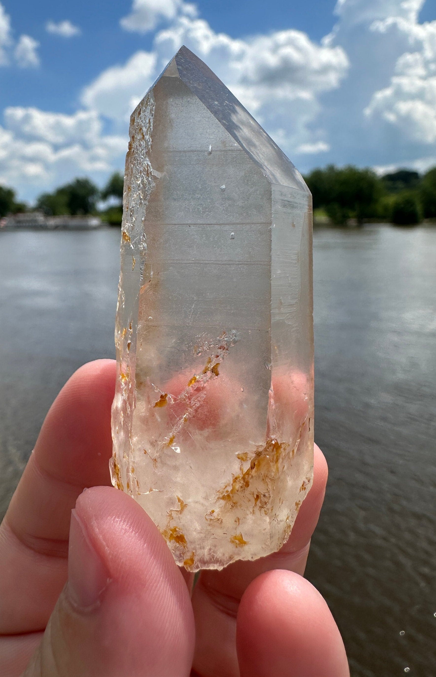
- Work out how far the clear quartz crystal seen at 212,323 is from the camera's viewpoint. (Unit: inches) Round it. Tell me briefly.
- Depth: 4 in.
- Report the depth value at pixel 81,434. (Unit: inches) Round it. Tell me briefly.
- Its depth is about 5 in.
- How far does pixel 81,434 sit from pixel 212,199, in inches? Round it. Tell me briefly.
- Somewhere around 2 in.
- What is the depth value of pixel 193,269, in inches? Round it. Tell me briefly.
- Looks like 4 in.
- Depth to pixel 212,199, please. (Unit: inches) Round it. Tell me briefly.
- It's about 4 in away.
- Depth reading at pixel 117,565, in inches? Round it. Tell me briefly.
- Maybe 3 in.
- What's the length of the vector from pixel 117,565 to pixel 193,269, in inches? Round it. Tell me briefly.
- The distance is about 2 in.
